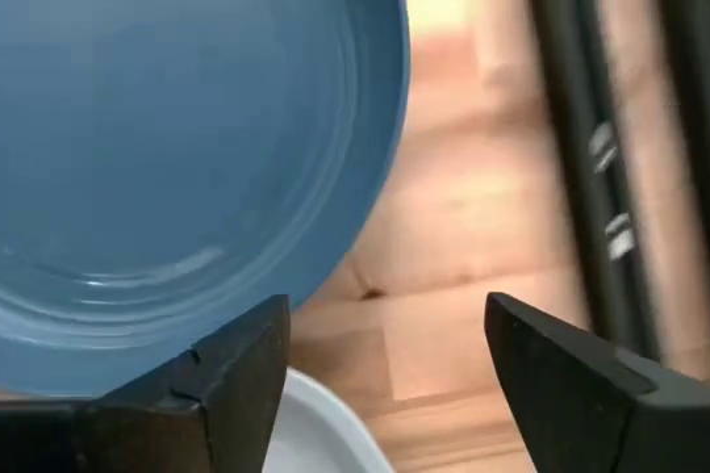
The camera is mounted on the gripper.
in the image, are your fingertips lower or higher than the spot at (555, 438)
The fingertips are higher in the image.

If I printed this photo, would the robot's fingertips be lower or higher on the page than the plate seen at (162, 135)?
The robot's fingertips are lower in the photo.

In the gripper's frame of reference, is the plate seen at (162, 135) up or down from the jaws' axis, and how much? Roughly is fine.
The gripper should go 3 centimeters up.

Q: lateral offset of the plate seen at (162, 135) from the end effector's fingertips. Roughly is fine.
10 centimeters left, approximately.

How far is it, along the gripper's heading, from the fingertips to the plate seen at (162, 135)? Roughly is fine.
Roughly 10 centimeters ahead of the tips.

